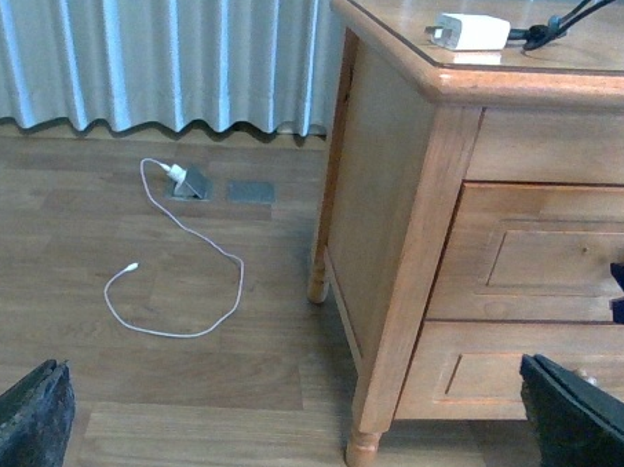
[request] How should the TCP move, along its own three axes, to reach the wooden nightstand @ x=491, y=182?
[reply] 21.3 cm to the right / 10.0 cm down / 37.0 cm forward.
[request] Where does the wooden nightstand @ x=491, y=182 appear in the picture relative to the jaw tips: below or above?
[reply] Above.
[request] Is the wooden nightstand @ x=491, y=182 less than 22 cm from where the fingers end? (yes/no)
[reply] No.
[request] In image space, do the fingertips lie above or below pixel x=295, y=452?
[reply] Above.
